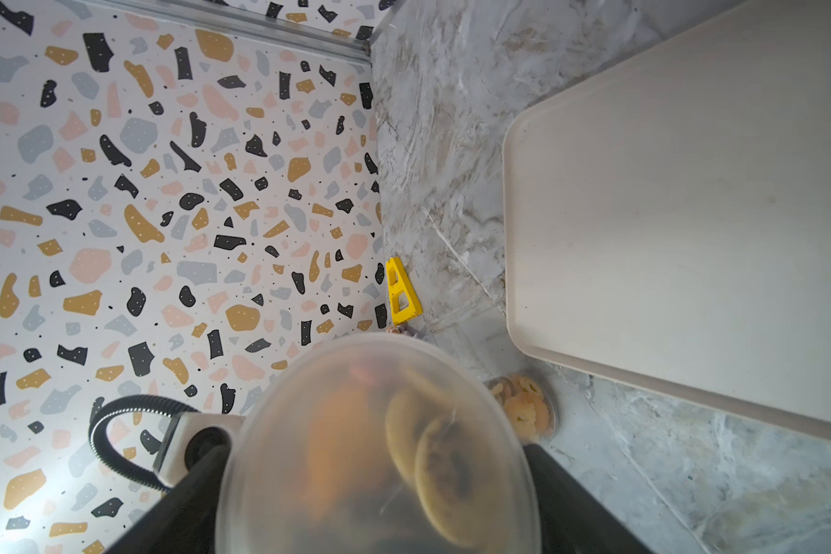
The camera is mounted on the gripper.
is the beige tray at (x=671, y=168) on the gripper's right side yes
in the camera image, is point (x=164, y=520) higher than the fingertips no
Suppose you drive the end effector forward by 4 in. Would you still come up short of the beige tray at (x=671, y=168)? yes
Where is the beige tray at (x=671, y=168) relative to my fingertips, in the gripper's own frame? right: 9.4 in / up: 1.9 in / forward: 8.3 in
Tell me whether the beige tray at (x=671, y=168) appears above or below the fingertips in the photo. above
